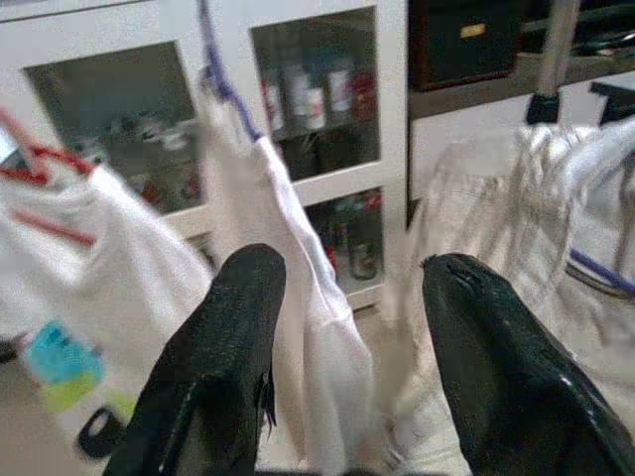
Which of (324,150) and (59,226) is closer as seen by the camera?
(59,226)

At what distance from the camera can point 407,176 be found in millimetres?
1019

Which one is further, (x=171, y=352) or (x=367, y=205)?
(x=367, y=205)

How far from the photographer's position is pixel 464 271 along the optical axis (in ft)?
0.269

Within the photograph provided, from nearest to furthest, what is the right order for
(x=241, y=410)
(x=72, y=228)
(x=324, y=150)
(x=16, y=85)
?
(x=241, y=410) < (x=72, y=228) < (x=16, y=85) < (x=324, y=150)

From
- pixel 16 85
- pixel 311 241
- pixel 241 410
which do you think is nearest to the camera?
pixel 241 410

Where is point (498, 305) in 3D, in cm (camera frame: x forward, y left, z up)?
(7.1, -3.1, -1.2)

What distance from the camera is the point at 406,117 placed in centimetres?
93.7

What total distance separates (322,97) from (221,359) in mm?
888

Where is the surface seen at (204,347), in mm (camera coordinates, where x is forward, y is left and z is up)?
(63, 18, -17)

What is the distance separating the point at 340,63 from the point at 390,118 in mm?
158

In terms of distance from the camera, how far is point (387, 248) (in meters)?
1.099

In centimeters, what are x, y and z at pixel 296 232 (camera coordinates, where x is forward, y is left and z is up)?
(22.5, 1.4, 0.3)

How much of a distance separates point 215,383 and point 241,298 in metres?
0.017

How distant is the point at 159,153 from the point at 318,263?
0.798m

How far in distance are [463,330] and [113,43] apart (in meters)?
0.786

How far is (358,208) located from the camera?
105.8 cm

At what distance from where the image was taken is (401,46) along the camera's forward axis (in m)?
0.824

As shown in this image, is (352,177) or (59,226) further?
(352,177)

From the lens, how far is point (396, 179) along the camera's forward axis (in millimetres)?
984

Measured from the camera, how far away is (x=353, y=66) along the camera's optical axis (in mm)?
869

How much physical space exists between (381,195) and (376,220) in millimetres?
84

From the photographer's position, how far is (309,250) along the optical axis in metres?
0.218
